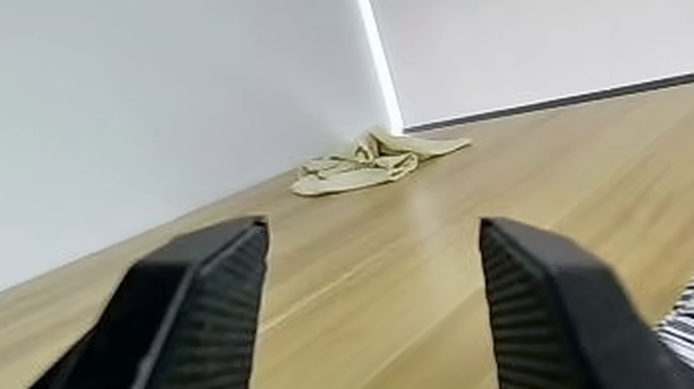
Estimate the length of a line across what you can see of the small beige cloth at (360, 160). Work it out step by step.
Real size ≈ 22.6 cm
Endpoints: (302, 173), (465, 138)
Size in pixels = √((465 − 302)² + (173 − 138)²) = 167 px
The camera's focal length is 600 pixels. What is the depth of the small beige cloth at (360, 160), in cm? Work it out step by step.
Depth = focal length × real size / size in pixels = 600 × 22.6 / 167 = 81.2 cm
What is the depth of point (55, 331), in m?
0.51
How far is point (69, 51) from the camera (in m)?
0.73
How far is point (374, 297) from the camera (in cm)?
40.7
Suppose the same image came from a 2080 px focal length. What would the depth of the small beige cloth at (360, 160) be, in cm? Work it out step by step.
Depth = focal length × real size / size in pixels = 2080 × 22.6 / 167 = 281.5 cm
